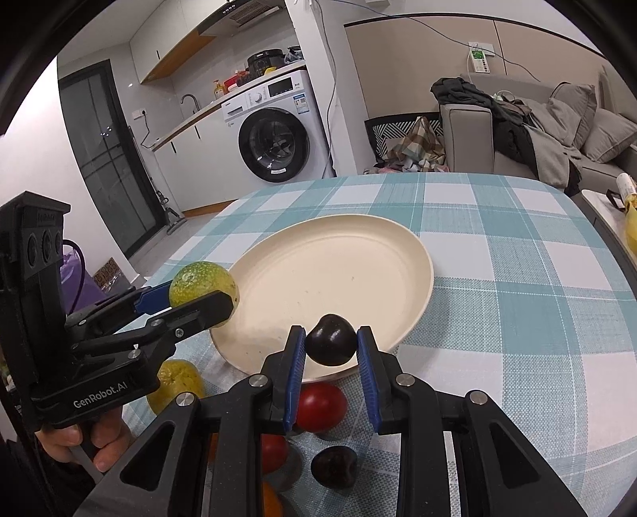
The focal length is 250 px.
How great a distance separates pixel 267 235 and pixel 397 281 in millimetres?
213

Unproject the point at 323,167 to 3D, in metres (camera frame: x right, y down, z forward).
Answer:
(-0.035, -0.668, 1.434)

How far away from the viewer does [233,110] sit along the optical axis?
128.7 centimetres

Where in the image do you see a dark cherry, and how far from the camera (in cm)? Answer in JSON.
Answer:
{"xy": [331, 345], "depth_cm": 11.3}

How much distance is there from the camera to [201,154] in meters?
1.663

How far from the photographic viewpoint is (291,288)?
23.8cm

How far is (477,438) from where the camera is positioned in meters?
0.045

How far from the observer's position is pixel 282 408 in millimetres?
66

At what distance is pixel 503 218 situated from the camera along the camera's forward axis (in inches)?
9.67

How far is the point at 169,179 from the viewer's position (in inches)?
79.05

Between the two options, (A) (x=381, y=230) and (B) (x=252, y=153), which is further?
(B) (x=252, y=153)

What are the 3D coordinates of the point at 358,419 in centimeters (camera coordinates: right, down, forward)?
(1.9, 9.2, 13.2)

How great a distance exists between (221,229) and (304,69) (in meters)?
1.292

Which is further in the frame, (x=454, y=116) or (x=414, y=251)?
(x=454, y=116)

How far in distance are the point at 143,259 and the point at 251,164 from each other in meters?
1.479

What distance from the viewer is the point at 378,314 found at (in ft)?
0.622

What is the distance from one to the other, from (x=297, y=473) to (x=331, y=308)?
13.6 centimetres

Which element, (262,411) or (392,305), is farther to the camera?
(392,305)
